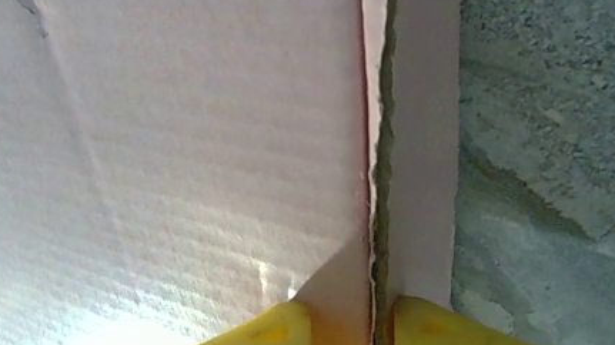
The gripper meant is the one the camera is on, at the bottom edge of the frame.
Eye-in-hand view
Gripper-frame vertical error to the paper box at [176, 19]? Round it. Reply in plain English.
5 centimetres up.

Is the paper box leftwards compared to the claw?
Yes

how far ahead of the gripper tips is the paper box along its axis
Round it. Reply in plain English.
Estimated 2 centimetres.

